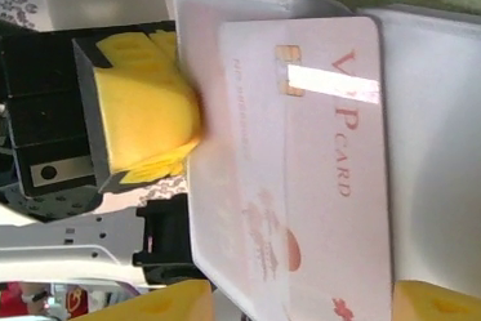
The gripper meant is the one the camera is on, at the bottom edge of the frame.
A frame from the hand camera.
Input: Determine, in the wrist camera frame, whether the TCP must shift up or down to point straight at the pinkish-white card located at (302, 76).
Output: Up
Input: Teleop check — nudging the hand 2 inches forward, would it still be short of the pinkish-white card? Write 1 for yes and 0 for no.
Output: 0
